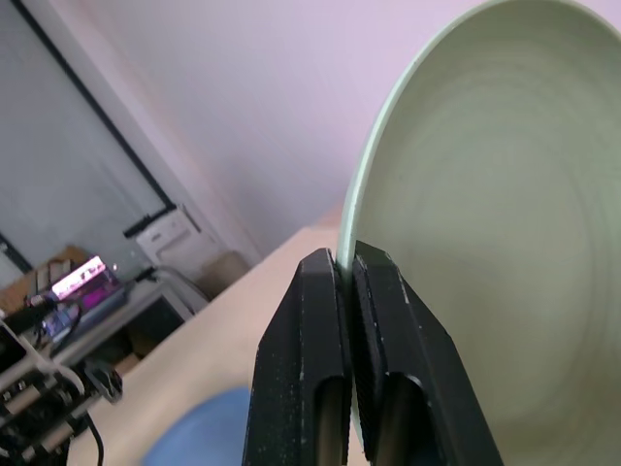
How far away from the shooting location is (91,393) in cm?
27.8

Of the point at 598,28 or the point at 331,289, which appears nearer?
the point at 331,289

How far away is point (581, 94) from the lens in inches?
5.84

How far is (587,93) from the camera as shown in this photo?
14.8 cm

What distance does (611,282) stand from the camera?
0.529 feet

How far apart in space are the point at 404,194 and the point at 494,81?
0.057 m

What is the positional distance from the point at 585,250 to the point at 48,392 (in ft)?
1.123

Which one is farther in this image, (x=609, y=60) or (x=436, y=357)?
(x=609, y=60)

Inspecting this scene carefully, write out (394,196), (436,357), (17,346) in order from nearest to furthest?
1. (436,357)
2. (394,196)
3. (17,346)

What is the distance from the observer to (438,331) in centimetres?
6.6

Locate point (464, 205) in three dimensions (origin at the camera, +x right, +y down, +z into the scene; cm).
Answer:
(5.6, -1.0, 13.6)

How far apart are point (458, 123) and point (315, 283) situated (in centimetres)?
9.0

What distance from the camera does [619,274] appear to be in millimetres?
160

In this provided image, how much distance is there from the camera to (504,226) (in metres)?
0.144

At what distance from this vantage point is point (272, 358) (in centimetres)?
6.4

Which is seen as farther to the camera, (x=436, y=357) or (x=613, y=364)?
(x=613, y=364)

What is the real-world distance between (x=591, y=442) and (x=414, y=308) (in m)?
0.129

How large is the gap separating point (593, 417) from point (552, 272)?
5.7cm

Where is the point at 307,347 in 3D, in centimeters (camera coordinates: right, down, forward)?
(0.0, 1.9, 6.4)

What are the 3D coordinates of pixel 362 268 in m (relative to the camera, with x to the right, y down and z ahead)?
(0.012, 0.007, 0.078)

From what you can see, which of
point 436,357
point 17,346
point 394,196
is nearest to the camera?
point 436,357

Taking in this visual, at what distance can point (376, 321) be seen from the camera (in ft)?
0.219
